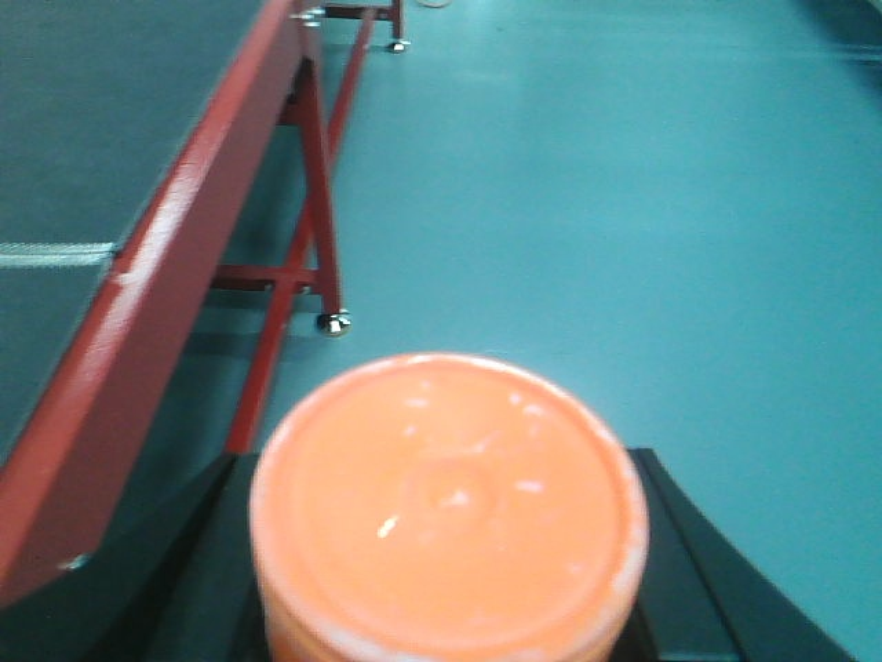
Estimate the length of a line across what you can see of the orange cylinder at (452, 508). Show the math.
Actual span ~ 5.3 cm
Edges: (251, 508), (645, 508)
Span in the image = 645 - 251 = 394 px
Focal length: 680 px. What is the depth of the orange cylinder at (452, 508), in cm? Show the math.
Distance = focal length * actual span / span in the image = 680 * 5.3 / 394 = 9.1 cm
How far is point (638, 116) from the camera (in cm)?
213.6
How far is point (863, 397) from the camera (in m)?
1.413
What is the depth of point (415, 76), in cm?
230.1
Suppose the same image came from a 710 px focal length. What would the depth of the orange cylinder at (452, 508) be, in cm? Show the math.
Distance = focal length * actual span / span in the image = 710 * 5.3 / 394 = 9.6 cm
